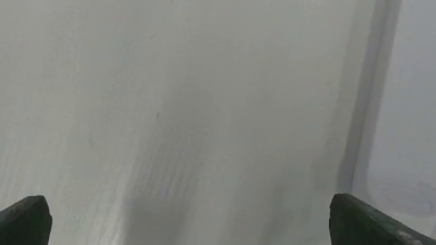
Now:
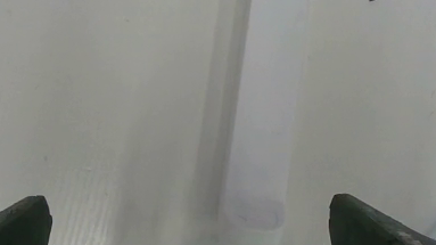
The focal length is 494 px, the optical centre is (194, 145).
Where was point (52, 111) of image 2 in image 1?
[170, 65]
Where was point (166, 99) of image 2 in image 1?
[298, 59]
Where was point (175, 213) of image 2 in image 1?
[301, 189]
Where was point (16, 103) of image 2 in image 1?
[131, 54]
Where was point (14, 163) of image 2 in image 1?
[125, 119]
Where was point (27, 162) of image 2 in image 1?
[140, 119]
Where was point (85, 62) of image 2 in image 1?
[209, 12]
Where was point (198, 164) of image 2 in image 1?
[331, 136]
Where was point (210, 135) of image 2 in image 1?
[346, 103]
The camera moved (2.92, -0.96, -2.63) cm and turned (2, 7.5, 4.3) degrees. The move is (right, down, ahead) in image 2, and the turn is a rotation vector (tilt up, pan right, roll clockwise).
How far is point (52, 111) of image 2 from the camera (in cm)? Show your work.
In image 1: (170, 65)
Lens distortion: small
Without the rotation = (170, 65) rotated by (-2, -7.5, -4.3) degrees = (99, 86)
Parallax in x = 99 − 52 = 47 px
Pixels from centre = 99 − 194 = -95 px
Depth = (focal length × move right − pixels from centre × move ahead) ÷ parallax = (494 × 2.92 − (-95) × (-2.63)) ÷ 47 = (1442.48 − 249.85) ÷ 47 = 1192.63 ÷ 47 = 25.4 cm
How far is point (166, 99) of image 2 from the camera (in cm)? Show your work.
In image 1: (298, 59)
Lens distortion: small
Without the rotation = (298, 59) rotated by (-2, -7.5, -4.3) degrees = (226, 73)
Parallax in x = 226 − 166 = 60 px
Pixels from centre = 226 − 194 = 32 px
Depth = (focal length × move right − pixels from centre × move ahead) ÷ parallax = (494 × 2.92 − 32 × (-2.63)) ÷ 60 = (1442.48 − (-84.16)) ÷ 60 = 1526.64 ÷ 60 = 25.4 cm
